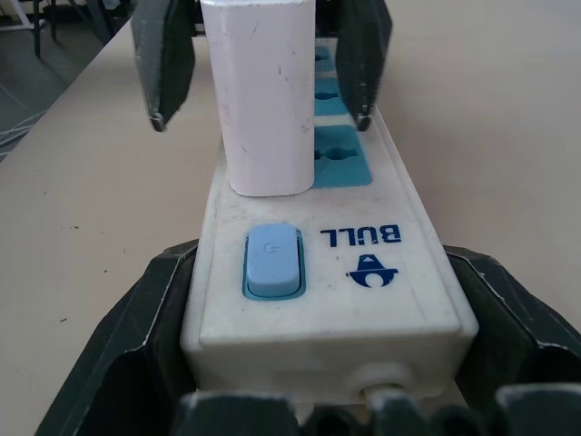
[request] please estimate depth for the blue switch near (270,262)
[cm] Reply in plain English.
[reply] From the viewpoint of this photo, the blue switch near (270,262) is 7.3 centimetres away.
[request] What is the depth value of the power strip near (363,299)? [cm] Reply in plain English.
[reply] In this image, the depth of the power strip near (363,299) is roughly 7.0 centimetres.
[request] What depth would a depth sensor at the camera report for the spot at (187,355)? [cm] Reply in plain English.
[reply] The distance between the lens and the spot at (187,355) is 6.4 centimetres.
